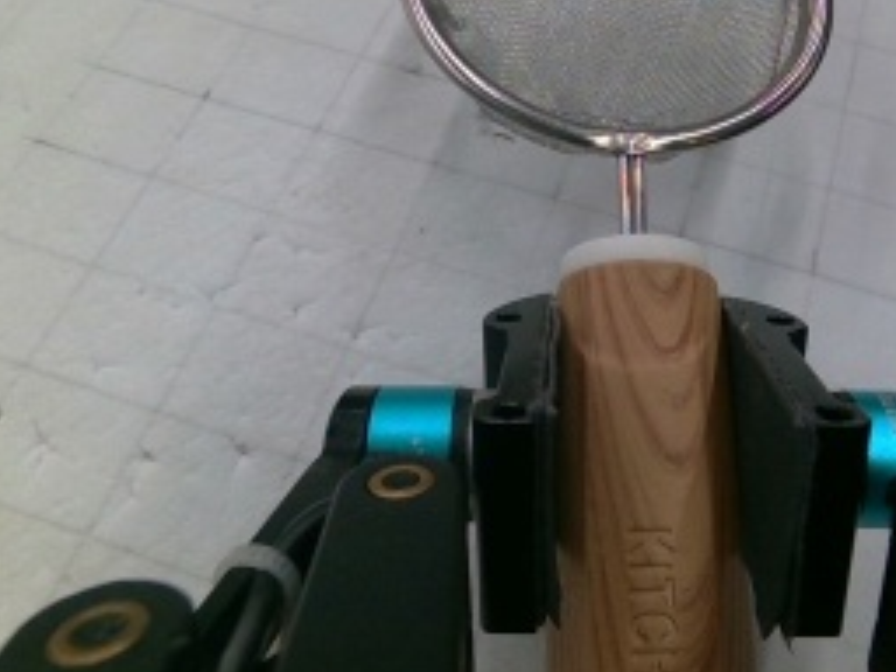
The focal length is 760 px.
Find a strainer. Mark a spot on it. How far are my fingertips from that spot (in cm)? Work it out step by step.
Where the fingertips would meet: at (633, 367), depth ≈ 11.2 cm
Strainer: at (621, 19), depth ≈ 11.4 cm
Forward = object depth - fingertip depth = 11.4 - 11.2 = 0.2 cm
Right of the fingertips ≈ -0.2 cm
Down from the fingertips ≈ -5.2 cm
Total distance = sqrt(forward^2 + right^2 + down^2) = sqrt(0.2^2 + (-0.2)^2 + (-5.2)^2) = 5.2 cm
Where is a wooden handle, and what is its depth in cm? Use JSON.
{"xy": [652, 635], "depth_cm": 7.0}
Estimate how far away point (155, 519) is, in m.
0.111
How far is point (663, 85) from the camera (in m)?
0.107
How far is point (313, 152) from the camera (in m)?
0.141
